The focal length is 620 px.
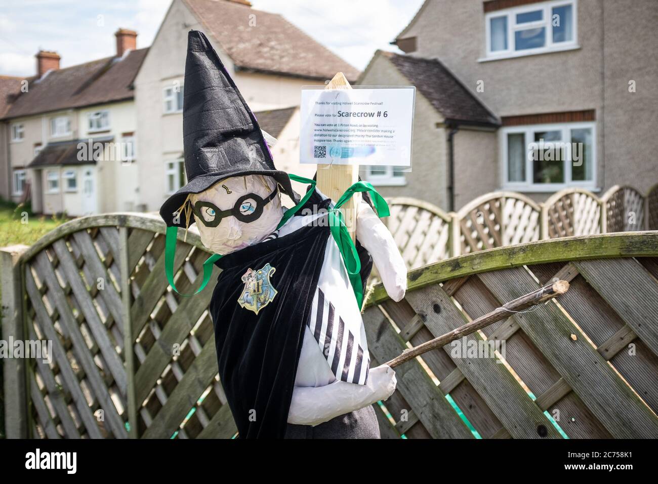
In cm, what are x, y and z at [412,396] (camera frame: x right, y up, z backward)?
(36, -66, -267)

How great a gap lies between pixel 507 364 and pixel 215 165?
131 cm

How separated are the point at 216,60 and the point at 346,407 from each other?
1.28 meters

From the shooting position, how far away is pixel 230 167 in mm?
2119

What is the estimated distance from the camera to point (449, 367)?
8.38ft

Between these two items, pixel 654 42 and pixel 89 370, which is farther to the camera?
pixel 654 42

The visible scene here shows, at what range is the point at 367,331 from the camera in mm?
2762

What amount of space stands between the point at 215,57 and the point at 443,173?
480 inches

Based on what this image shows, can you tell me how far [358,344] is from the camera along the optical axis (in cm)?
206

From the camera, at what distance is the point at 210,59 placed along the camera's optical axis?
2.18 m

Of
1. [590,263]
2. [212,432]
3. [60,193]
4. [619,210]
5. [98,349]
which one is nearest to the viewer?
[590,263]

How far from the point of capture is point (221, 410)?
3131 millimetres

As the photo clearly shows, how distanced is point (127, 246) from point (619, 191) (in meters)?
10.3

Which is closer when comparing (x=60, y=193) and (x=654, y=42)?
(x=654, y=42)

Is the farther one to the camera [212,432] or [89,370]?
[89,370]

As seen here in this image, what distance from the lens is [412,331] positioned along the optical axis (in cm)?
261

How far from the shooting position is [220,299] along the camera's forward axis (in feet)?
7.27

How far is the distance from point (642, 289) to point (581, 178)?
12866mm

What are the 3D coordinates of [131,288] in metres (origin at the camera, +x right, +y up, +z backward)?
(-1.12, -0.27, -3.54)

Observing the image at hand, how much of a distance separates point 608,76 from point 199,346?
12347 mm

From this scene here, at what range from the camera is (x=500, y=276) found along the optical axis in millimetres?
2330

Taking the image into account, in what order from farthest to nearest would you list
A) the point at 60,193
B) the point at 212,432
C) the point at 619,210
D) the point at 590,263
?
the point at 60,193 > the point at 619,210 > the point at 212,432 > the point at 590,263

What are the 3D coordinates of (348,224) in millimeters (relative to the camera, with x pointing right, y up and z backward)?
(67, 60, -2145)
